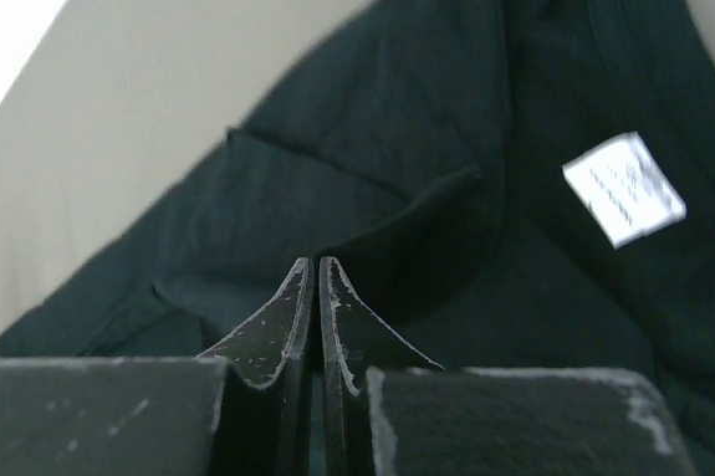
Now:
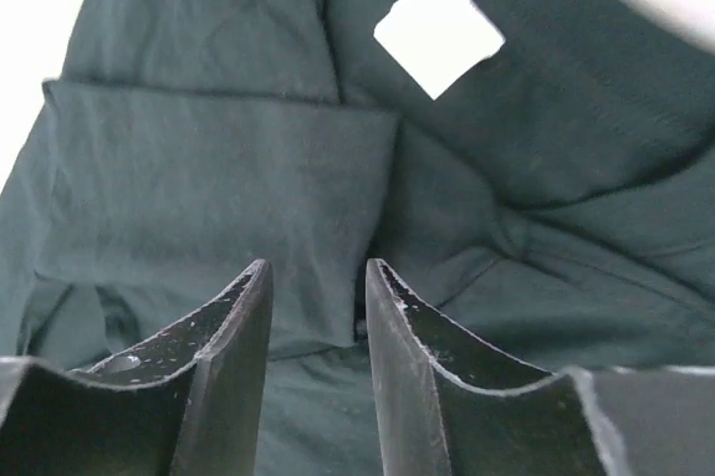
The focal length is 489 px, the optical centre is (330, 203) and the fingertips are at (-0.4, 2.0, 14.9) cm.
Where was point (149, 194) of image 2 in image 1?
[277, 252]
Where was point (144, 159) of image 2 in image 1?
[288, 220]
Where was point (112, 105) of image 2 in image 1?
[282, 165]
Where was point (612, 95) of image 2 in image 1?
out of view
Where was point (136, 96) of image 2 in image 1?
[307, 163]
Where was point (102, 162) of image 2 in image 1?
[248, 211]
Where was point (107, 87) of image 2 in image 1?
[283, 149]
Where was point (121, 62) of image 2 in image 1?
[302, 136]
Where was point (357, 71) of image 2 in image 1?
[531, 201]
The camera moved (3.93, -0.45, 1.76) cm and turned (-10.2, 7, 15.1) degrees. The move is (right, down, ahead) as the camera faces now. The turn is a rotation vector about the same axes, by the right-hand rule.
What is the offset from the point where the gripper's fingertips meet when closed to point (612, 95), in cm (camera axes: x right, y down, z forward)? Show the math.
Match in image 1: out of view, so can't triangulate
Depth by eye ≈ 14.1 cm
Right of the camera = (x - centre x) * depth / focal length = (612 - 330) * 14.1 / 489 = 8.1 cm
Down from the camera = (y - centre y) * depth / focal length = (95 - 203) * 14.1 / 489 = -3.1 cm
From the fingertips = (right, down, depth) - fingertips = (8.1, -3.1, 14.1) - (-0.4, 2.0, 14.9) = (8.5, -5.1, -0.8) cm
Between the fingers? no
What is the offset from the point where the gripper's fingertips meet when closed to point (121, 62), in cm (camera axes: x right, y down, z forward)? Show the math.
Match in image 1: (302, 136)
Lens distortion: small
Corrected for the turn = (302, 136) rotated by (10.2, -7, -15.1) degrees = (210, 62)
Parallax in x = 210 - 121 = 89 px
Pixels from centre = 210 - 330 = -120 px
Depth = (focal length * move right - pixels from centre * move ahead) / parallax = (489 * 3.93 - (-120) * 1.76) / 89 = (1921.77 - (-211.2)) / 89 = 2132.97 / 89 = 24.0 cm
Right of the camera = (x - centre x) * depth / focal length = (121 - 330) * 24.0 / 489 = -10.3 cm
Down from the camera = (y - centre y) * depth / focal length = (62 - 203) * 24.0 / 489 = -6.9 cm
From the fingertips = (right, down, depth) - fingertips = (-10.3, -6.9, 24.0) - (-0.4, 2.0, 14.9) = (-9.9, -8.9, 9.1) cm
Between the fingers? no
